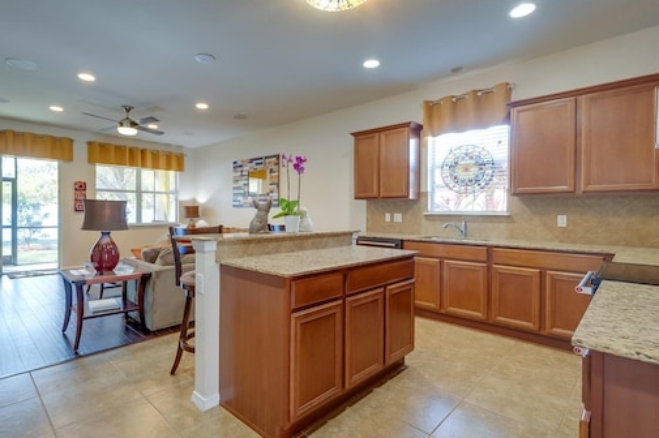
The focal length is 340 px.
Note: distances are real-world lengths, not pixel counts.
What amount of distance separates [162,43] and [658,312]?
152 inches

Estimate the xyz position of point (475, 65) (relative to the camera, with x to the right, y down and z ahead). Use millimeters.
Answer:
(1564, -1672, 3896)

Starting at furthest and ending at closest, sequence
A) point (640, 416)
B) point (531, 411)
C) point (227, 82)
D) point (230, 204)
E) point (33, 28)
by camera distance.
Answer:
1. point (230, 204)
2. point (227, 82)
3. point (33, 28)
4. point (531, 411)
5. point (640, 416)

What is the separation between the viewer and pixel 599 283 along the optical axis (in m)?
1.71

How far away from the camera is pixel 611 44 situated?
11.3 ft

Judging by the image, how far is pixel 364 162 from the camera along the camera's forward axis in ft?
15.4

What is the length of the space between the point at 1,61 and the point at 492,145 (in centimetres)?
553

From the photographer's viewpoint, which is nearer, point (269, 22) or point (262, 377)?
point (262, 377)

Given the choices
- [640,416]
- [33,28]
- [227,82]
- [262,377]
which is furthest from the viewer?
[227,82]

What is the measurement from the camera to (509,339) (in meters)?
3.40

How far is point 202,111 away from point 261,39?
2566 mm

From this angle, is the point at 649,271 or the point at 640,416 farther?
the point at 649,271

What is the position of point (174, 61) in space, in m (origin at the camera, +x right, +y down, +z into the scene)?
(-1.70, -1.70, 3.52)

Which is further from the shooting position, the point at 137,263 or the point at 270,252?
the point at 137,263

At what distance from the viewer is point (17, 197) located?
19.4ft

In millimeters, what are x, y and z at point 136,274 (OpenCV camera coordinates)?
(-1827, 522, 2964)

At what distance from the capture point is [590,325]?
1.01m

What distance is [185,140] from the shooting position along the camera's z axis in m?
7.28

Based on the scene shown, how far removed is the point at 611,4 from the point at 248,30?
290cm

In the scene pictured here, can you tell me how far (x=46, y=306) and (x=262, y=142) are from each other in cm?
440

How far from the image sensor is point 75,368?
7.80 ft

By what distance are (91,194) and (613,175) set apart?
8046 millimetres

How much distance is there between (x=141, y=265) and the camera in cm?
337
